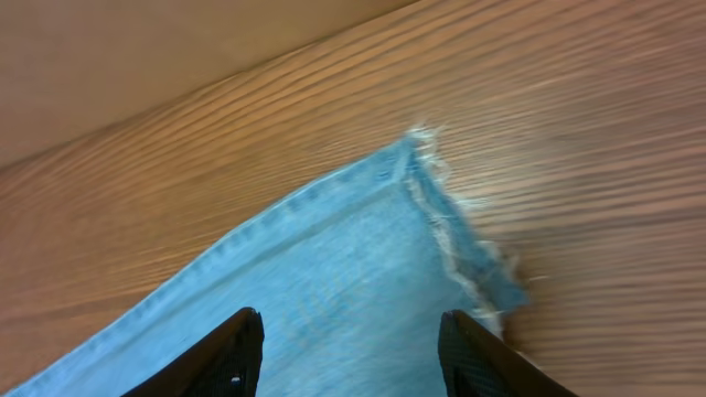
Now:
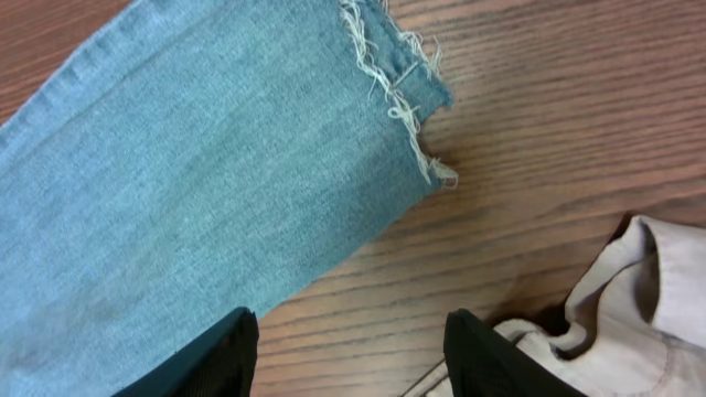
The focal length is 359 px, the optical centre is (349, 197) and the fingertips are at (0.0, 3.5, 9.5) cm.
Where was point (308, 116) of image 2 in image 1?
[404, 304]
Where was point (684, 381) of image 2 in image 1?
out of view
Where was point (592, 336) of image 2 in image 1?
out of view
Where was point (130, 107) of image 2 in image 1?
[261, 280]
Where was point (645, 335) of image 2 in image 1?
out of view
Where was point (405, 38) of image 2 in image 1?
[486, 247]
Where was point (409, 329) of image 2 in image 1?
out of view
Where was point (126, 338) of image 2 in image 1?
out of view
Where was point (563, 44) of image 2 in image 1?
[627, 256]
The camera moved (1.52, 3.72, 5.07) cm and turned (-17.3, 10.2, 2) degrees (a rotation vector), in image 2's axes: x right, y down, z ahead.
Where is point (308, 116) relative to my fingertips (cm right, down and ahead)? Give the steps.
Same point in image 1: (404, 304)
Lens distortion: small
With the camera's turn undone = (404, 304) rotated by (17.3, -10.2, -2) degrees = (340, 191)
Disparity in y = 191 − 116 = 75 px
Pixels from centre = 191 − 197 = -6 px
Depth = (focal length × move down − pixels from centre × move ahead) ÷ disparity = (359 × 3.72 − (-6) × 5.07) ÷ 75 = (1335.48 − (-30.42)) ÷ 75 = 1365.9 ÷ 75 = 18.2 cm
Right of the camera = (x − centre x) × depth ÷ focal length = (308 − 349) × 18.2 ÷ 359 = -2.1 cm
Down from the camera = (y − centre y) × depth ÷ focal length = (116 − 197) × 18.2 ÷ 359 = -4.1 cm
From the fingertips = (right, down, depth) − fingertips = (-2.1, -4.1, 18.2) − (0.0, 3.5, 9.5) = (-2.1, -7.6, 8.7) cm
Between the fingers? no
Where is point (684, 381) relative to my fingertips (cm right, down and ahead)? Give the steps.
Same point in image 1: out of view, so can't triangulate
Depth by eye ≈ 14.0 cm
Right of the camera = (x − centre x) × depth ÷ focal length = (684 − 349) × 14.0 ÷ 359 = 13.1 cm
Down from the camera = (y − centre y) × depth ÷ focal length = (381 − 197) × 14.0 ÷ 359 = 7.2 cm
From the fingertips = (right, down, depth) − fingertips = (13.1, 7.2, 14.0) − (0.0, 3.5, 9.5) = (13.1, 3.7, 4.5) cm
Between the fingers? no
